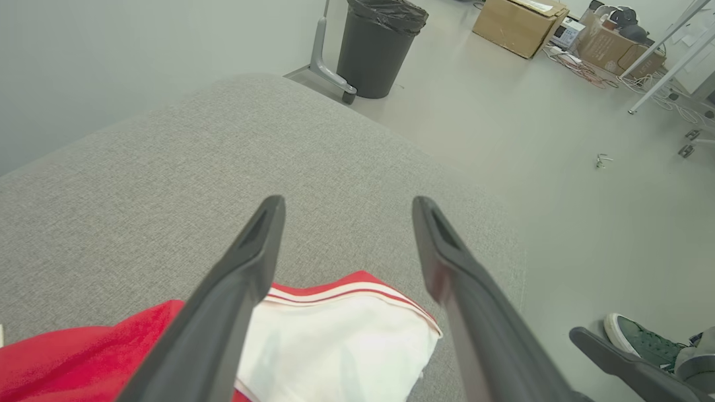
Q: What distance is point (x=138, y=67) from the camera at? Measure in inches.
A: It's about 23.3 inches away.
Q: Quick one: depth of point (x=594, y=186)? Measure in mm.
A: 1383 millimetres from the camera.
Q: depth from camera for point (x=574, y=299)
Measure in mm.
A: Approximately 921 millimetres.
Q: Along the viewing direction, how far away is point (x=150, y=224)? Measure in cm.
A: It's roughly 26.7 centimetres from the lens.
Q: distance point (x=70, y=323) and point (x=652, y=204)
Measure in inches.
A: About 74.9 inches.
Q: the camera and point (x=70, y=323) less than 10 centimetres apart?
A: No
